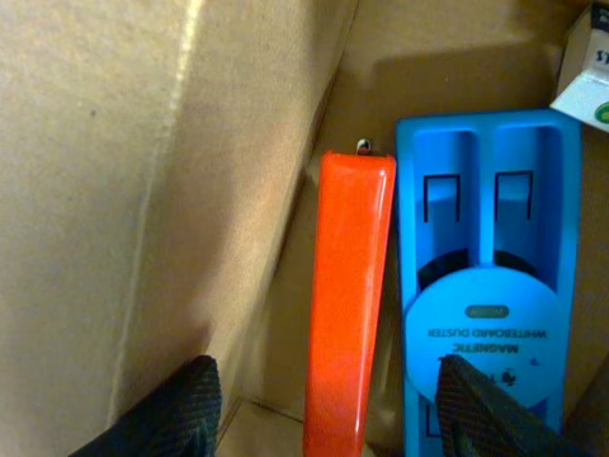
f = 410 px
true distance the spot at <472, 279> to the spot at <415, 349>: 0.030 metres
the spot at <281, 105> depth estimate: 0.095 metres
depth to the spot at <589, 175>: 0.131 metres
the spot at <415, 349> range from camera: 0.132 metres
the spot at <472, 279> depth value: 0.123 metres
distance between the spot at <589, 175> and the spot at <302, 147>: 0.096 metres
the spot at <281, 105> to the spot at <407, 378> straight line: 0.099 metres
